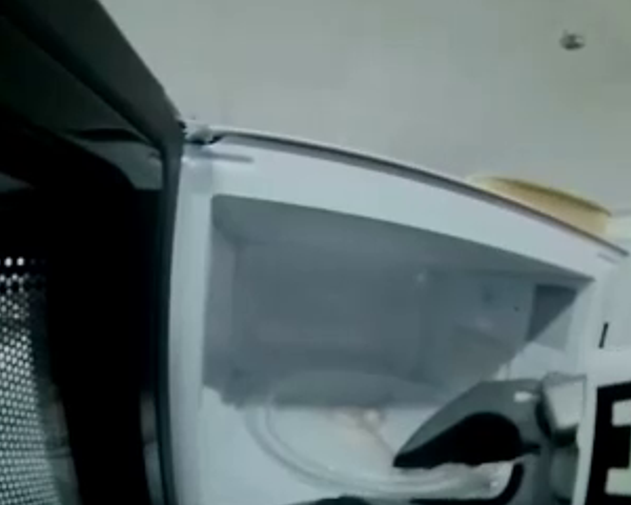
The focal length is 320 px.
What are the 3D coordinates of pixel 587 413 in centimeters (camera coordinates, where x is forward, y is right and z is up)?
(8.5, 10.2, -5.3)

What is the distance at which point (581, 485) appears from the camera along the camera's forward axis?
2.79 inches

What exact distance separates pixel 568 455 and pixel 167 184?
208 mm

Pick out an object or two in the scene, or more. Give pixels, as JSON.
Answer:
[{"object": "pale ring", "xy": [314, 430]}]

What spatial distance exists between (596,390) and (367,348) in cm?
38.2

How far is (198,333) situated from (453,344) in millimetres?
341

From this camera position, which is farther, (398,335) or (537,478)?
(398,335)

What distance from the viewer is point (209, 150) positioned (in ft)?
0.514

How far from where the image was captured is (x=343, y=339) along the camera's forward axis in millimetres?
451

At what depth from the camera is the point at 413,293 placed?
0.458m

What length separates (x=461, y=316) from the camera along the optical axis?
14.81 inches

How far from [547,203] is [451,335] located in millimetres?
201

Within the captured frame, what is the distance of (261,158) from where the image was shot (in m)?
0.164

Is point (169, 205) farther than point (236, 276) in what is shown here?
No

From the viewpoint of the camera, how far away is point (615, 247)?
222 millimetres

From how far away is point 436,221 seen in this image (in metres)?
0.185

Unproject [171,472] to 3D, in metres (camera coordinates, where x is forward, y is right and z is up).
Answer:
(0.124, -0.074, -0.104)

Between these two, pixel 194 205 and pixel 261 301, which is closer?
pixel 194 205
